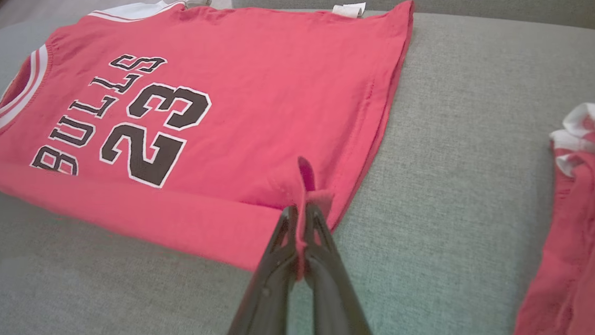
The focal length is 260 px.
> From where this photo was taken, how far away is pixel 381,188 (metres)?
approximately 0.168 m
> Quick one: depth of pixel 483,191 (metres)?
approximately 0.159 m
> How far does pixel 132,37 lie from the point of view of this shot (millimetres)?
approximately 302 mm
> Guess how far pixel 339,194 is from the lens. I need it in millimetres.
approximately 167 mm
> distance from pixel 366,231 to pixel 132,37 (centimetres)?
approximately 32.9 cm
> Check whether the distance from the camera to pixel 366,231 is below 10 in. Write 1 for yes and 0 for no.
1
